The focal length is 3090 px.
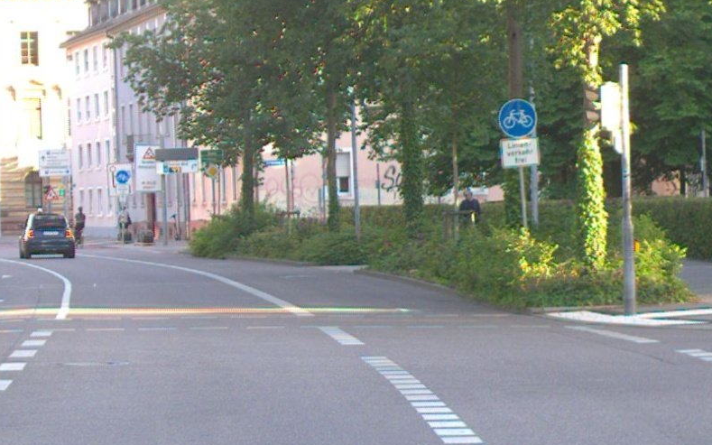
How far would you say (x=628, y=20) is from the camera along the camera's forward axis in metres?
43.7

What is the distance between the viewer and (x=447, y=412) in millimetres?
22432

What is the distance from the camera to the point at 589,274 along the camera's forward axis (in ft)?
145

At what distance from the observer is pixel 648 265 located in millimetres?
44183
